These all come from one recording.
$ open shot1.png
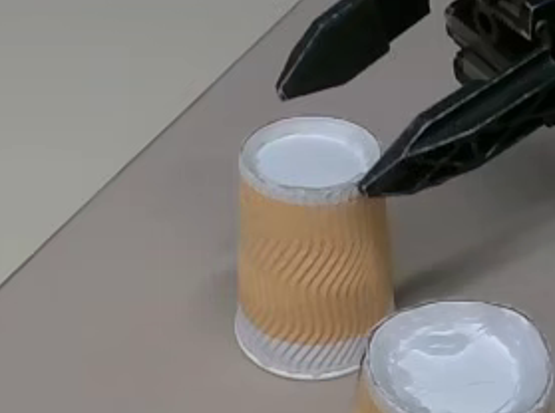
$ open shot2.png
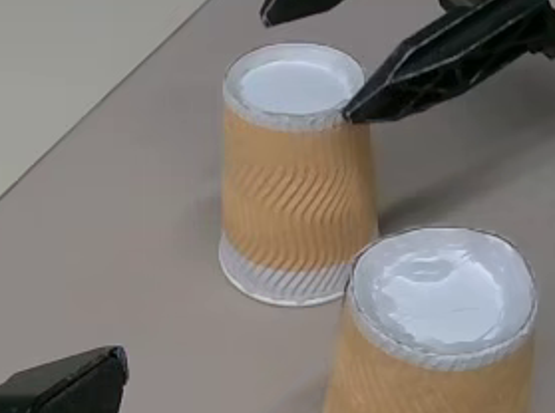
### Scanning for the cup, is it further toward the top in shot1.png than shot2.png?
no

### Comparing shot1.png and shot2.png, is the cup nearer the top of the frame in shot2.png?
yes

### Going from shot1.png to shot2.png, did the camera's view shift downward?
yes

